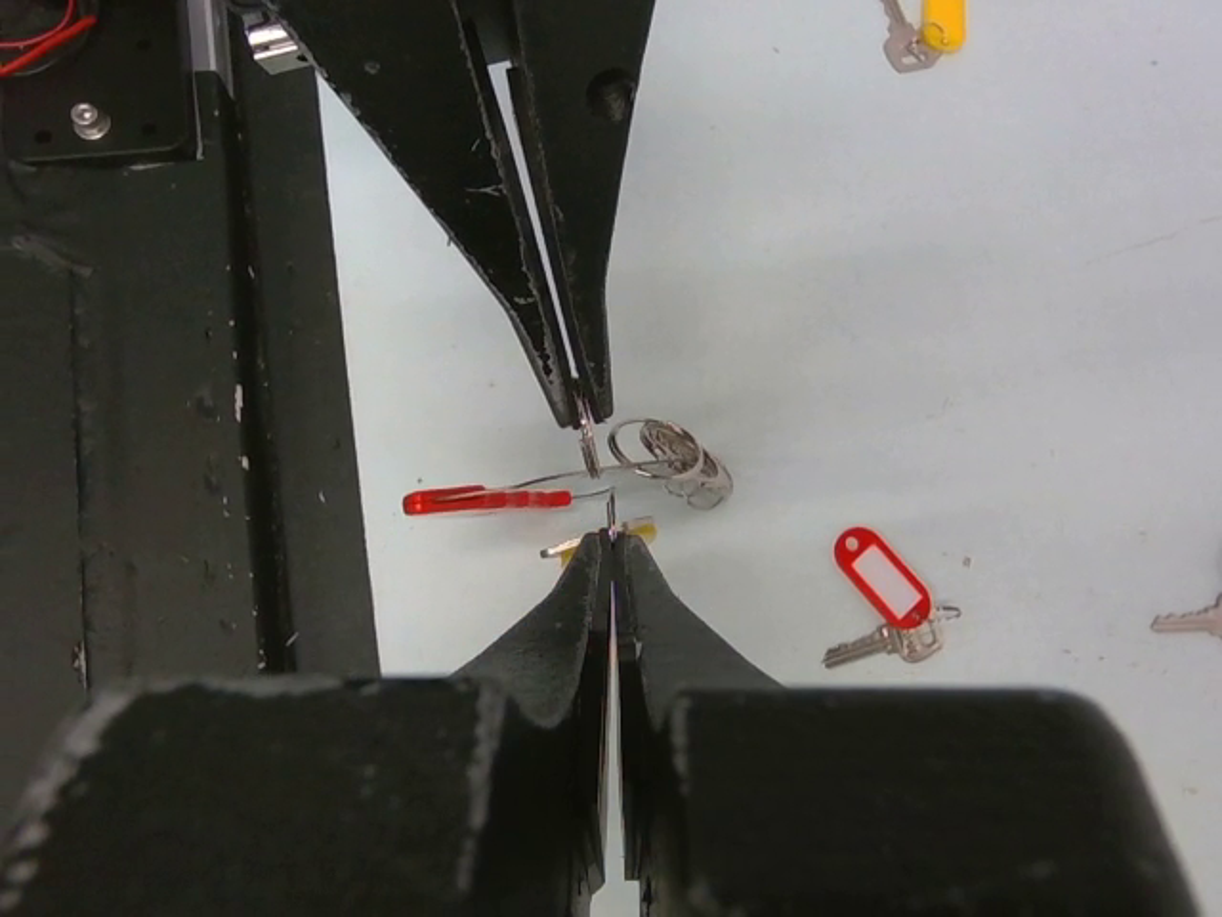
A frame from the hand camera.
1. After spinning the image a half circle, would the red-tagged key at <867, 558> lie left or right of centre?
left
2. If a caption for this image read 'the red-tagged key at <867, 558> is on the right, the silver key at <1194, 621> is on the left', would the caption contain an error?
yes
